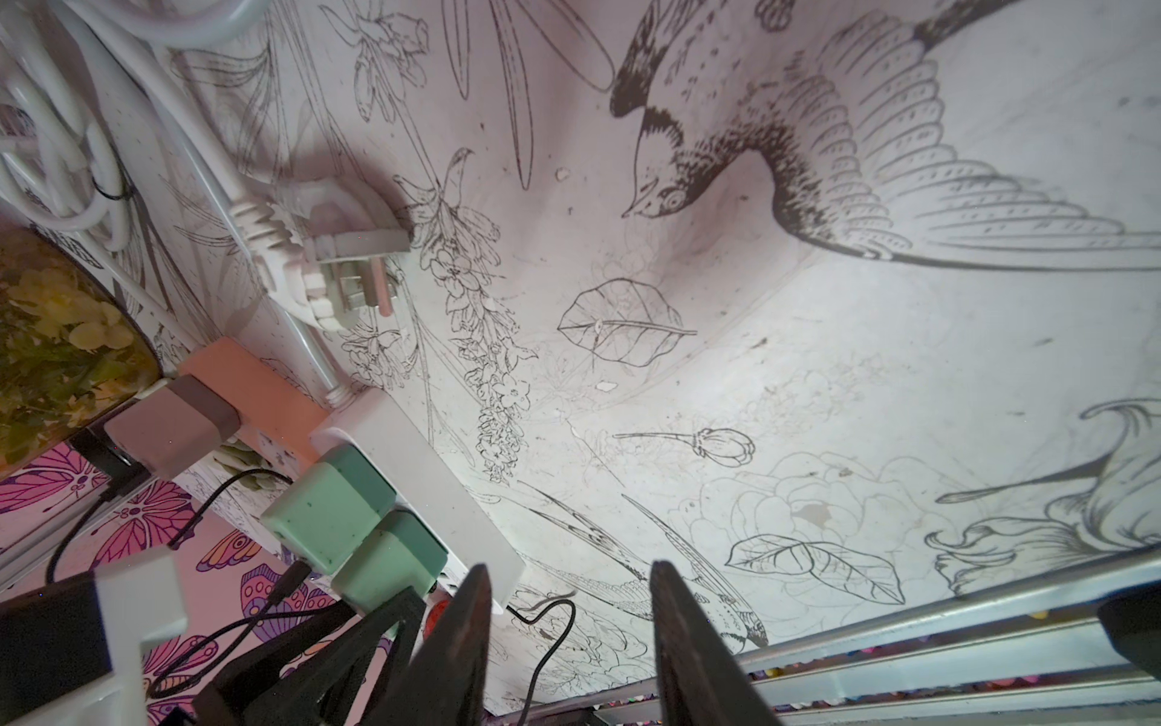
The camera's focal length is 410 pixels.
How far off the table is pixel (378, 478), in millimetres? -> 36
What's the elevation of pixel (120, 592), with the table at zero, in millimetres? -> 120
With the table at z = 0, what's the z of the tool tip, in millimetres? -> 77
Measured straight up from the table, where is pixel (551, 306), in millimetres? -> 0
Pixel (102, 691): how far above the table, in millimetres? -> 140
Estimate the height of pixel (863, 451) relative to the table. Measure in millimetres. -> 0
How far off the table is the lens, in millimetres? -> 118
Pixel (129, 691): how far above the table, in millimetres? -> 137
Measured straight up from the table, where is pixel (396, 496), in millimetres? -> 35
